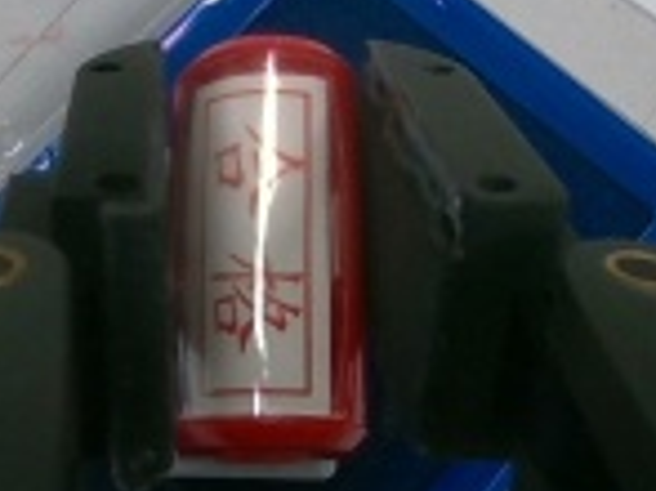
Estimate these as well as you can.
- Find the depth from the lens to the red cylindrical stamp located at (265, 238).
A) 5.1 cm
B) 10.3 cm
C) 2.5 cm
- B
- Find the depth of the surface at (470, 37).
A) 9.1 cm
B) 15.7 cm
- B
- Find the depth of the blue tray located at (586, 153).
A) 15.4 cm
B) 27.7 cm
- A
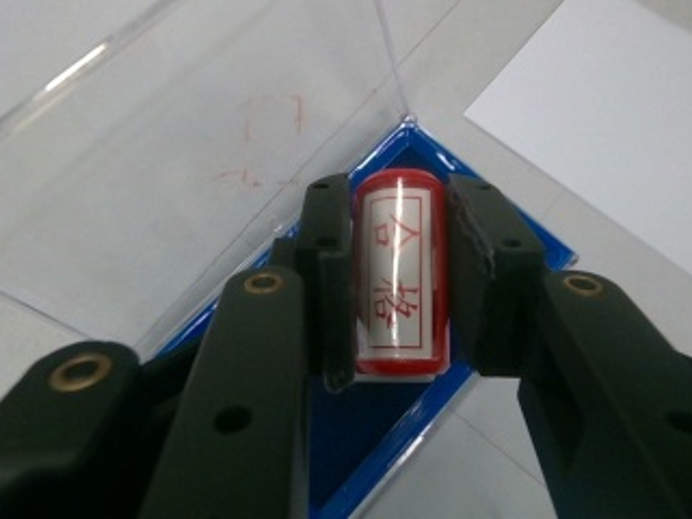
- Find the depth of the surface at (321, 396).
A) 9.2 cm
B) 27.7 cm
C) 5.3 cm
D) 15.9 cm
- D
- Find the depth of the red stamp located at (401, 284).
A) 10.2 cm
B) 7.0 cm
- A
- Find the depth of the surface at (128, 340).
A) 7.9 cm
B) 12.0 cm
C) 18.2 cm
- C
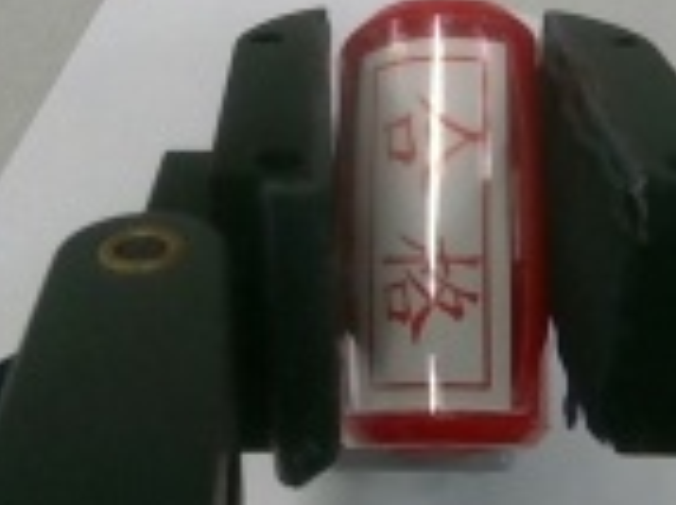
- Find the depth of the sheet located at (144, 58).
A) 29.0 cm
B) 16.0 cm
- B
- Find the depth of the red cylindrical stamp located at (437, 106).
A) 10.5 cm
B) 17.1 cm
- A
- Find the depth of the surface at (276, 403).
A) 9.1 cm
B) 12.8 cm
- A
